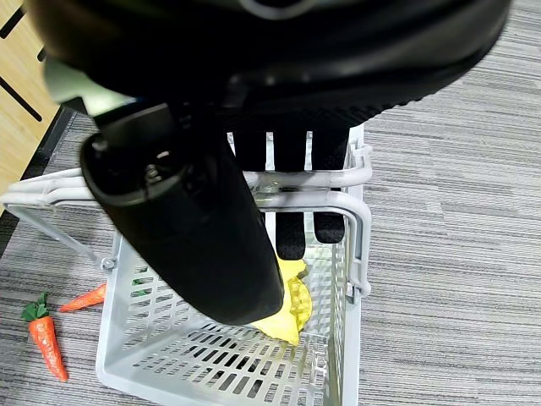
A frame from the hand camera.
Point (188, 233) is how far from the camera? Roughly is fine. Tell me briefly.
Roughly 65 mm from the viewpoint.
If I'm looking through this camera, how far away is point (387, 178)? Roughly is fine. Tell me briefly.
Maybe 783 mm.
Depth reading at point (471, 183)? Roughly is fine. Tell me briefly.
Close to 793 mm.
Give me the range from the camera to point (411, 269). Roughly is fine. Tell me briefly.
667 mm from the camera.
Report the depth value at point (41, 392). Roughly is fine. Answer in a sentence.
The depth is 508 mm.
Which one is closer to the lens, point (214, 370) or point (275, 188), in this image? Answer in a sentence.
I'd say point (275, 188).
